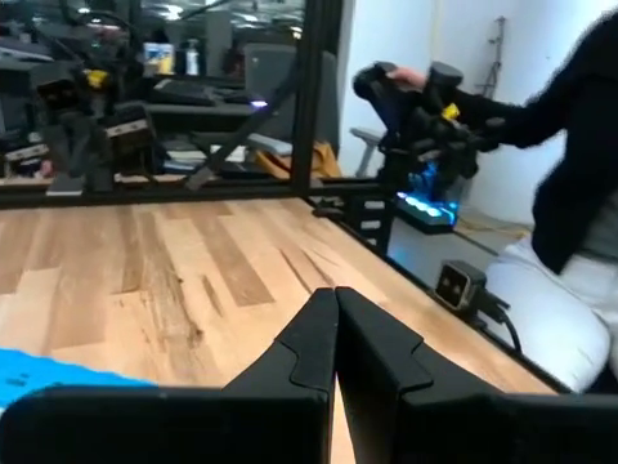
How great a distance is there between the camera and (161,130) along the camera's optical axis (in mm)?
1070

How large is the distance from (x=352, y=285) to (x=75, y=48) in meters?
0.460

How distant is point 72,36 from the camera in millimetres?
506

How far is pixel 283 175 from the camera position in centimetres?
89.6

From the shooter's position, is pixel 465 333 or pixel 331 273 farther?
pixel 331 273

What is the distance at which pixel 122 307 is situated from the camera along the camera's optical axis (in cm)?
42.1

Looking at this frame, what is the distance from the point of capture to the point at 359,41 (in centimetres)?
327.5

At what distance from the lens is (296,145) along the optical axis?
81.2 cm

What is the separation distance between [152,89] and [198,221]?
585 millimetres

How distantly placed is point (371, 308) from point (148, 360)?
31.9cm

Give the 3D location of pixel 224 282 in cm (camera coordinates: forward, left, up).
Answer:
(49.3, 10.1, -6.1)

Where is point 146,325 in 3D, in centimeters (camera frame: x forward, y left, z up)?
(39.8, 16.0, -9.1)

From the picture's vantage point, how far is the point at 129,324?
0.397 metres

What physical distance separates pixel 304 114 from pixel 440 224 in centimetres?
281.7

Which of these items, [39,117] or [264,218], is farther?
[264,218]

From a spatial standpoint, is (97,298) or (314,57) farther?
(314,57)

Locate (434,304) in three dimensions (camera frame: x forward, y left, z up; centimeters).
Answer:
(49.8, -14.7, -8.6)

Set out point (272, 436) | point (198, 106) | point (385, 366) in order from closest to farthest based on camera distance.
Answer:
point (272, 436), point (385, 366), point (198, 106)

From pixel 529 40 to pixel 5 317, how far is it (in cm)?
380.4

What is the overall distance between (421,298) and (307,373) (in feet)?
1.539

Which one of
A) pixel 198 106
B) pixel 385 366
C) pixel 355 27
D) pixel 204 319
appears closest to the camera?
pixel 385 366

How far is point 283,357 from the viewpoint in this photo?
0.068 metres

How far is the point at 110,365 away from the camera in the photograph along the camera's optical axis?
1.119 ft
